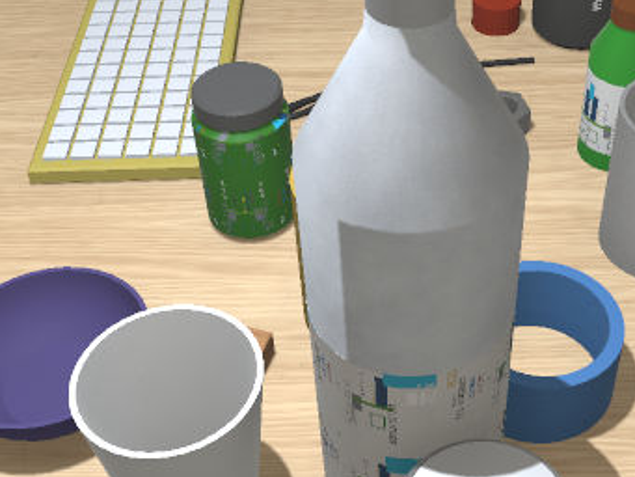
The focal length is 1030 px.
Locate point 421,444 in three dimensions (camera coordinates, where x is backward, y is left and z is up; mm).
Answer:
(-434, -44, -86)

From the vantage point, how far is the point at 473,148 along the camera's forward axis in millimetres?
346

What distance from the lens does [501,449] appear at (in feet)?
1.405

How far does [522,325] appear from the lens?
24.30 inches

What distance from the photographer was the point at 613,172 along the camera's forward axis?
615mm

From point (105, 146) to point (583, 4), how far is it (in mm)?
379

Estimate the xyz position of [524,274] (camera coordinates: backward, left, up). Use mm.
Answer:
(-587, -119, -21)

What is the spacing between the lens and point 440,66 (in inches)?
13.17

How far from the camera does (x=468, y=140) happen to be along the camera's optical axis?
344mm

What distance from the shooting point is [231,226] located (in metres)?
0.676

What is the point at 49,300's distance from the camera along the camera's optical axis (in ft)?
2.065

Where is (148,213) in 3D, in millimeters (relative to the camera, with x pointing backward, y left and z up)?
(-713, 114, 17)

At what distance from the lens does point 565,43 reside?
81.6cm
